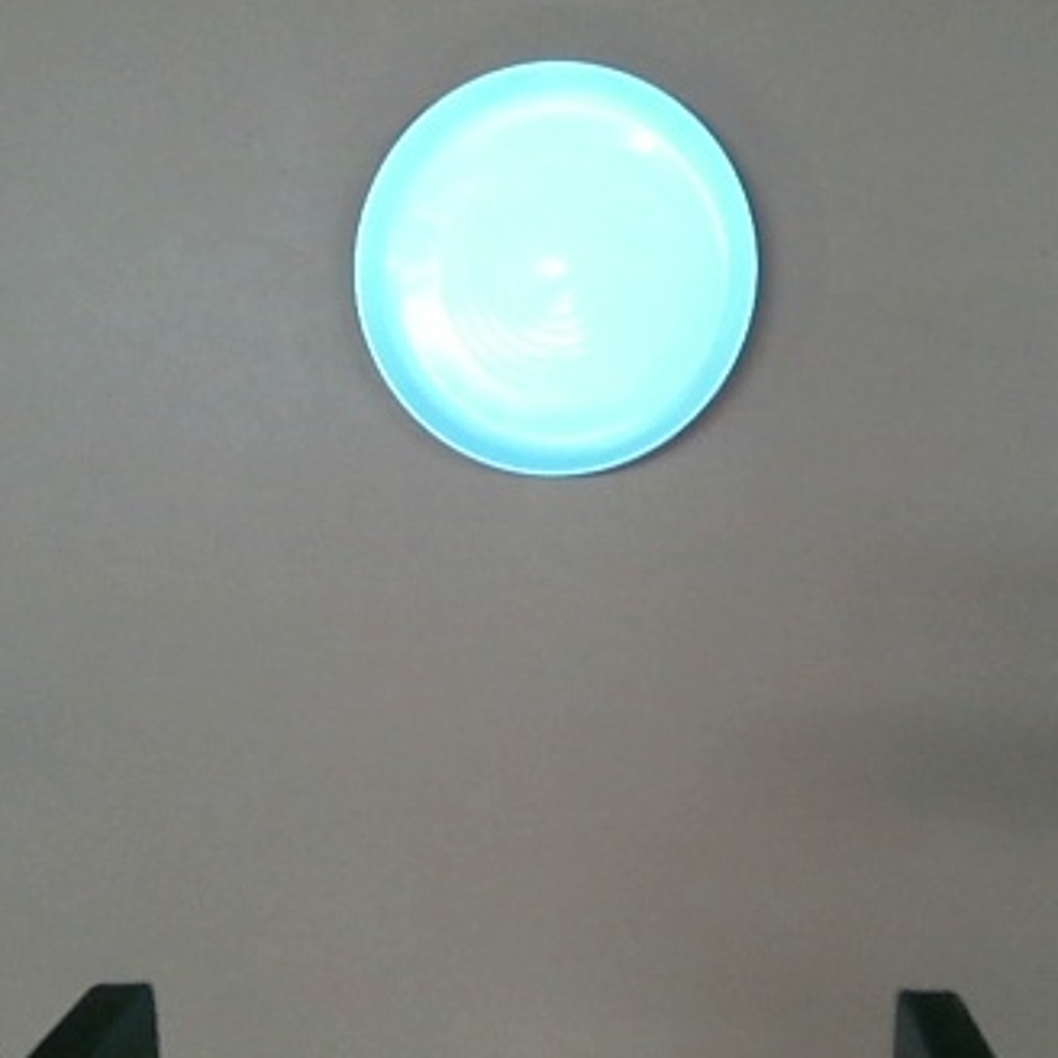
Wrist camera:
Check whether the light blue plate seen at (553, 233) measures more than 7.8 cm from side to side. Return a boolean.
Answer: True
